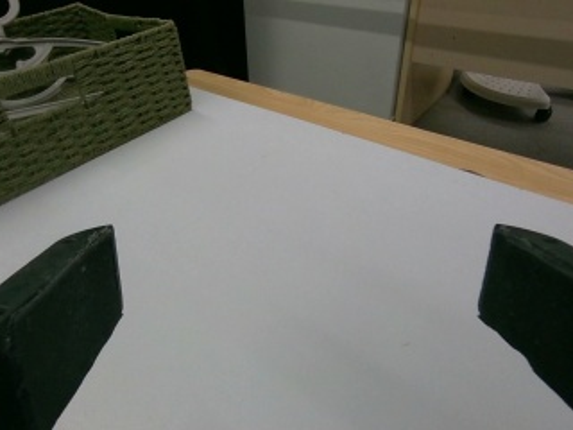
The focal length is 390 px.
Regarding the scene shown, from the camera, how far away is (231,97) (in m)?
0.612

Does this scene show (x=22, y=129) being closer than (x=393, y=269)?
No

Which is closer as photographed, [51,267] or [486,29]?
[51,267]

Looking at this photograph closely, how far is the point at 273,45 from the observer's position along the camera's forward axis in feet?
5.432

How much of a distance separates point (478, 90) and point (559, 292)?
1.895 metres

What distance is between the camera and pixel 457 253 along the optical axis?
0.326m

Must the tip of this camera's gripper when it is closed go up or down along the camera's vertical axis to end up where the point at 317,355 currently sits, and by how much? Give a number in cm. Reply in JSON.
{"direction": "down", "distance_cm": 8.7}

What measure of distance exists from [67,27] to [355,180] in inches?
21.26

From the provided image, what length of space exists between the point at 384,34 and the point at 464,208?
4.037ft

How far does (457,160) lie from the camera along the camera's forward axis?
46.2cm

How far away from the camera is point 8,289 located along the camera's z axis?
0.201ft

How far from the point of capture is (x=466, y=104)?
71.32 inches

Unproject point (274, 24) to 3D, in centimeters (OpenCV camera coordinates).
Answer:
(-4.9, -78.6, 159.6)

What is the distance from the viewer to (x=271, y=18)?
62.53 inches

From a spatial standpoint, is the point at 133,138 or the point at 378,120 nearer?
the point at 133,138

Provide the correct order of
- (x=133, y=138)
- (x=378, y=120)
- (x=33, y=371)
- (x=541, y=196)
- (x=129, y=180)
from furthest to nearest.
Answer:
(x=378, y=120), (x=133, y=138), (x=129, y=180), (x=541, y=196), (x=33, y=371)

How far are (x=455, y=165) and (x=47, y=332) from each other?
463mm

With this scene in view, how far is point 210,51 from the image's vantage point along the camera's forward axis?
153.7cm

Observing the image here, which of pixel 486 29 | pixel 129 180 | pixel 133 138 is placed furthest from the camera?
pixel 486 29

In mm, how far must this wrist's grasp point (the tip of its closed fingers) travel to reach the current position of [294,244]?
230

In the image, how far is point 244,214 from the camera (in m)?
0.375

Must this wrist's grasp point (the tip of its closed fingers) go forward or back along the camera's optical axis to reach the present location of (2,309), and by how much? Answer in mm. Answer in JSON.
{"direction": "back", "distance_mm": 56}

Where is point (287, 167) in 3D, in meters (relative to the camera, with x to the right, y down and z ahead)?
(0.000, -0.053, 0.433)

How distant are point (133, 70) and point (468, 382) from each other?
0.468 metres

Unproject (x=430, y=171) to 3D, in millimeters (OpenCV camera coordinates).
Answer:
(151, -46, 417)

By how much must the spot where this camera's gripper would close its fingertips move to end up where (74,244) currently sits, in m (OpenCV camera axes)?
(-0.045, 0.000, -0.037)

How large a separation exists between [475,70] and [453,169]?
3.657ft
